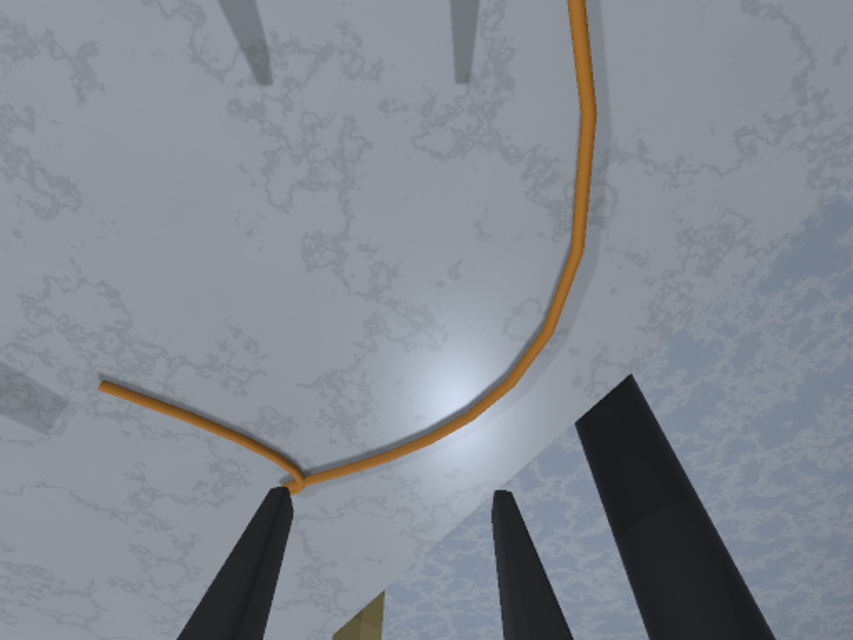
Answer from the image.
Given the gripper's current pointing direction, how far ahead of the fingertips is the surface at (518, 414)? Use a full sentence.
In the gripper's forward direction, the gap from the tips to the surface at (518, 414) measures 3.8 inches.

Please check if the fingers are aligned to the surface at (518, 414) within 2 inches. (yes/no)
no

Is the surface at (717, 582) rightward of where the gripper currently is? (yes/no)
yes

